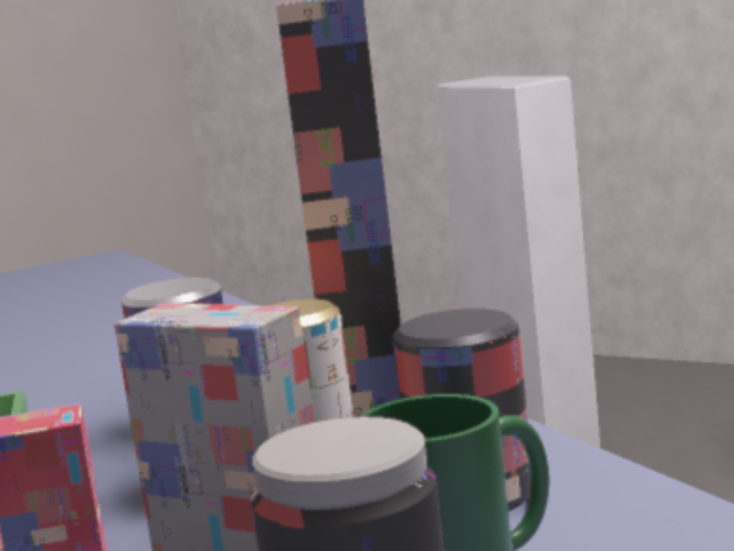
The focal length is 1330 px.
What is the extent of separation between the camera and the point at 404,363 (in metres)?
0.766

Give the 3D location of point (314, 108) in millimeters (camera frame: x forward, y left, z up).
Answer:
(785, 31, 99)

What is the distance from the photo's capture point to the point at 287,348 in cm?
63.0

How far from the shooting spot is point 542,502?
0.678m

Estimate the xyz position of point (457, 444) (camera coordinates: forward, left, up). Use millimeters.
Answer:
(605, -41, -77)

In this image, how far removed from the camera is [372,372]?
82.0cm

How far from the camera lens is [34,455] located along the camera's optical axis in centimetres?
72.1

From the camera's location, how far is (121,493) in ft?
2.889

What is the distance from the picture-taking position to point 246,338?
61.0 centimetres

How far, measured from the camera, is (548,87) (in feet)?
6.861

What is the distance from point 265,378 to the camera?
2.015ft
